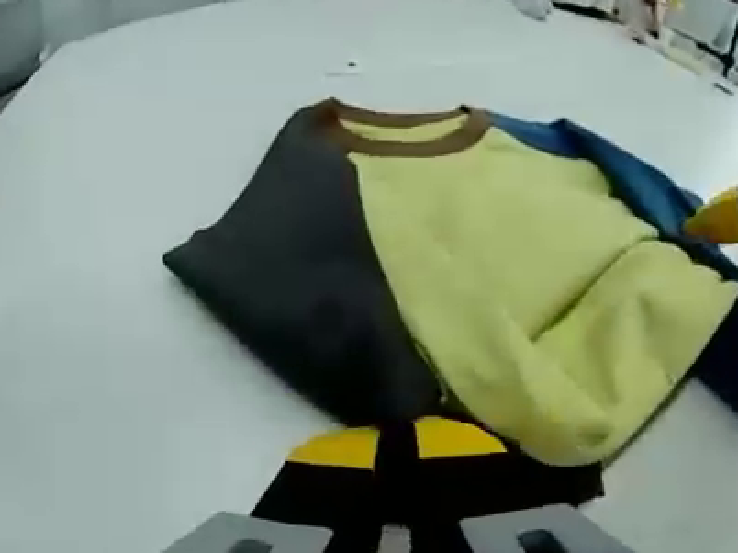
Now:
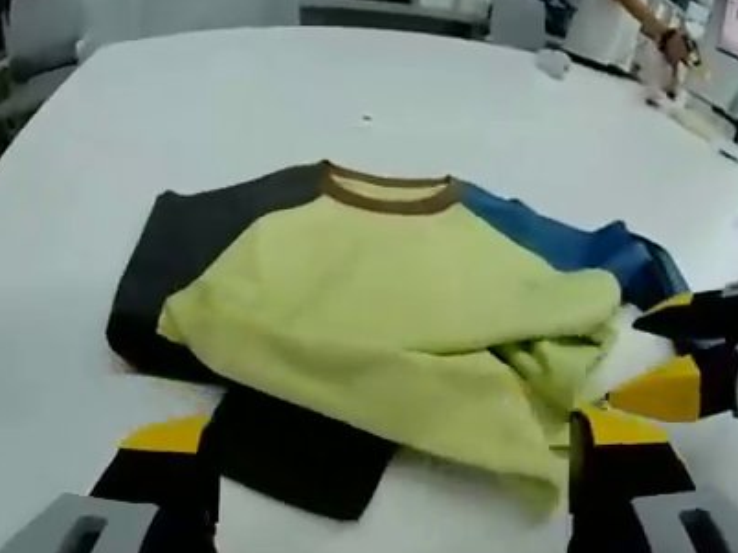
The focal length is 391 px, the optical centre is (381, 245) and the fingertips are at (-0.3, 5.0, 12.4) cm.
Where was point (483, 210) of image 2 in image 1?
[525, 136]
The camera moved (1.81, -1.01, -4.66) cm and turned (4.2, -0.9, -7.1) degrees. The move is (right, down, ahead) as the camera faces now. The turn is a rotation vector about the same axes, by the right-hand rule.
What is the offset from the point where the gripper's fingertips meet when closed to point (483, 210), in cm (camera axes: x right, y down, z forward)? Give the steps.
Same point in image 1: (525, 136)
Lens distortion: too large to triangulate
Depth ≈ 33.6 cm
Right of the camera ≈ 9.0 cm
Down from the camera ≈ -3.1 cm
From the fingertips = (right, down, depth) - fingertips = (9.0, -3.1, 33.6) - (-0.3, 5.0, 12.4) = (9.3, -8.1, 21.2) cm
Is that point where the fingertips would close? no
